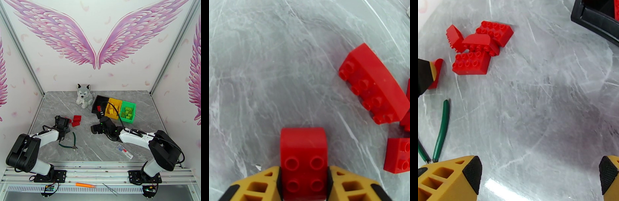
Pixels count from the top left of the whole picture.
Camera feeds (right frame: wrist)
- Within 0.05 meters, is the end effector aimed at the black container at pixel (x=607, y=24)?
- no
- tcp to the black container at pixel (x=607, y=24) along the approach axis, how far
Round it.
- Approximately 0.13 meters.
